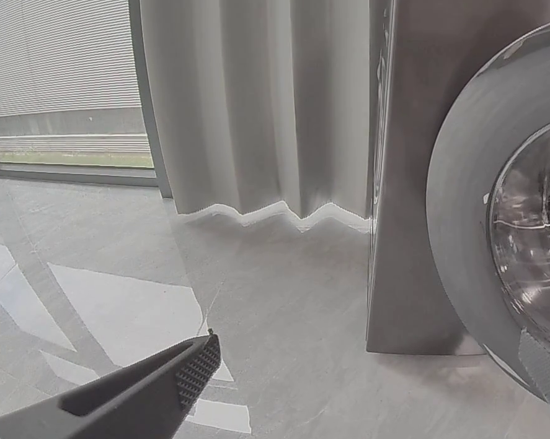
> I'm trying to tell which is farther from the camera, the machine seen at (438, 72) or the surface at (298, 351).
the surface at (298, 351)
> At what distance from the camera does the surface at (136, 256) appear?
105.9 centimeters
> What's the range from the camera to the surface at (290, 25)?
77.6 centimeters
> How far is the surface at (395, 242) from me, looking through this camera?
47.9 centimeters
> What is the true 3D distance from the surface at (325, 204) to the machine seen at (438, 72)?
82.7 centimeters
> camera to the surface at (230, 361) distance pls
72.1 centimeters
